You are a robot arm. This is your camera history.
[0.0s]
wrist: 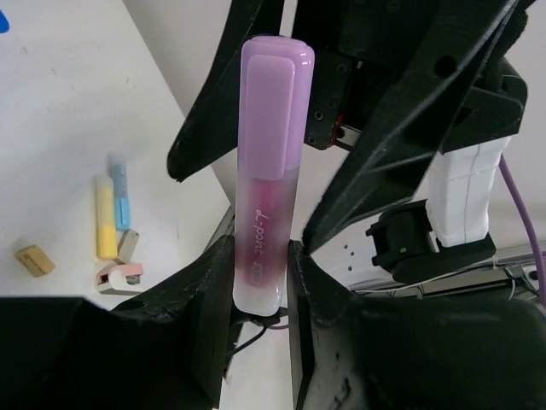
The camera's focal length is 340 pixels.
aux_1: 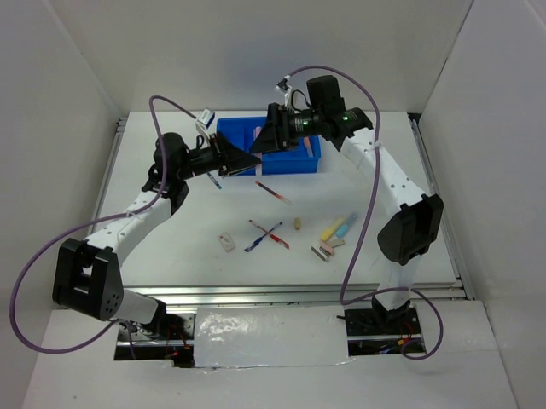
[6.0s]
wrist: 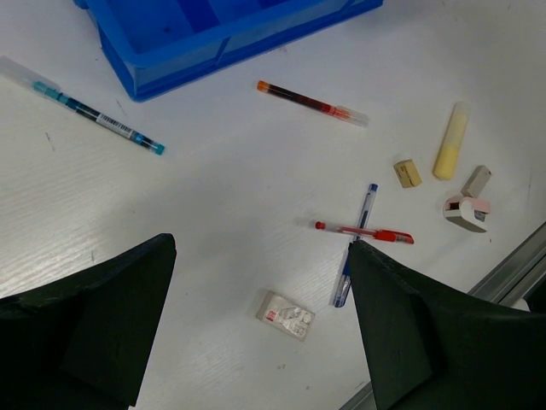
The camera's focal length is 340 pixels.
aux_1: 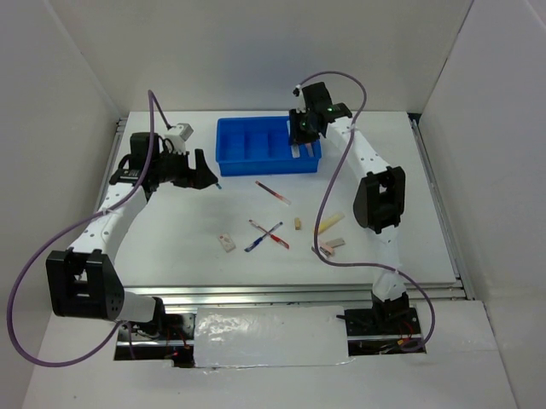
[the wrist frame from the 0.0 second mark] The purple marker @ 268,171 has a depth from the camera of 120 mm.
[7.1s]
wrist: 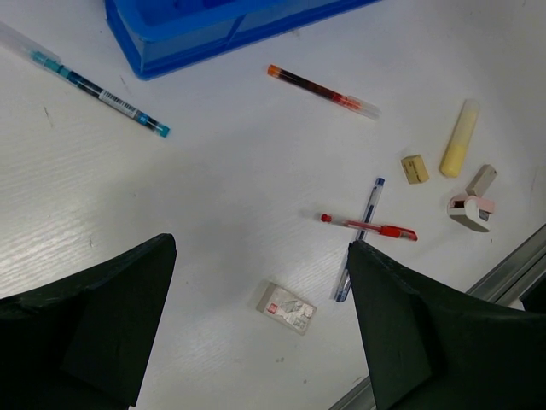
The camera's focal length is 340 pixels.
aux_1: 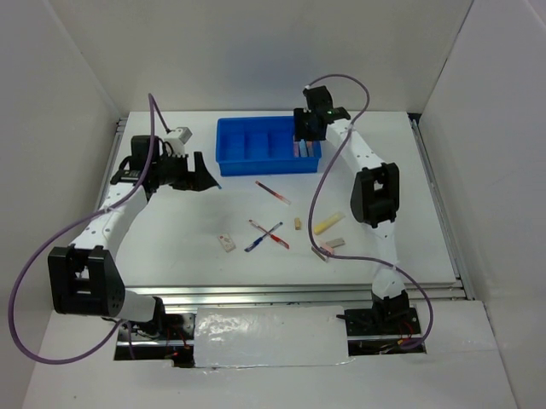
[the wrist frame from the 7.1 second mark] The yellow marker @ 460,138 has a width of 28 mm.
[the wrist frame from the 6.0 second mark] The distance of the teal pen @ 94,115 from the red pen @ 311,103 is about 216 mm.
